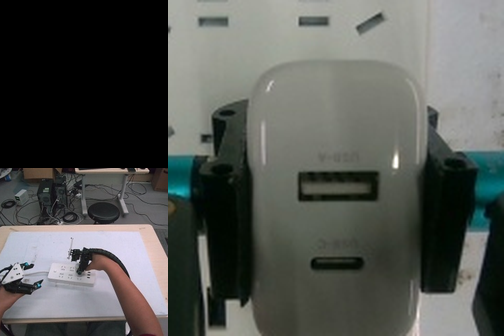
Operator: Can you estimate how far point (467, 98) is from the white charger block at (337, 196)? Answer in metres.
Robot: Estimated: 0.083 m.
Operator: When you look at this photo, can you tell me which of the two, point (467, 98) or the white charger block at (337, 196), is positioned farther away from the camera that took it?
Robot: Point (467, 98) lies farther out.
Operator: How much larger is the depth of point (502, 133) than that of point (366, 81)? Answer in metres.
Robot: Point (502, 133) is farther by 0.071 m.
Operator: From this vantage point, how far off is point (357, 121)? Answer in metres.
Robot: It's about 0.084 m away.
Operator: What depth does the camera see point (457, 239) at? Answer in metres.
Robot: That's 0.089 m.
